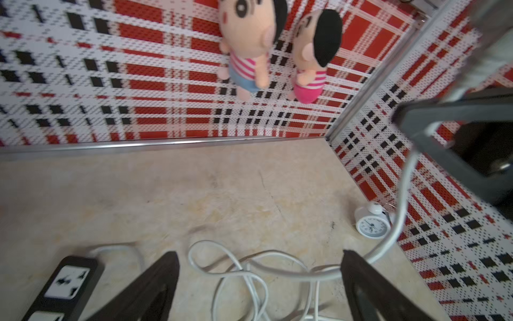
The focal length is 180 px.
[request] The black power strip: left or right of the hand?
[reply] left
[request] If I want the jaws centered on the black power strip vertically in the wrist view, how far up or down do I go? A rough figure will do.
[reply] 19 cm down
